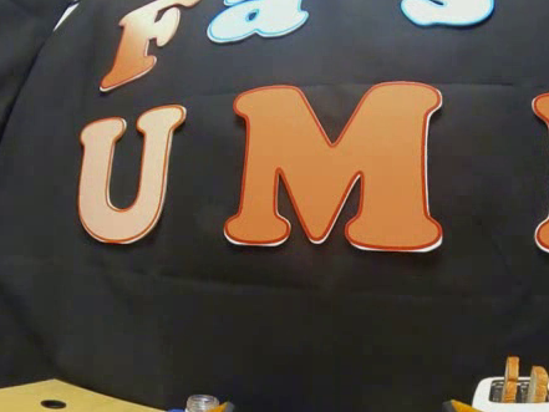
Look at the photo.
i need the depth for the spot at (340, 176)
54.9 centimetres
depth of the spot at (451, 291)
46.9 centimetres
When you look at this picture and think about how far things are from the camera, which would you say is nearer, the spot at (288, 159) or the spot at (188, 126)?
the spot at (288, 159)
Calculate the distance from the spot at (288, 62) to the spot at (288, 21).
11.9 centimetres
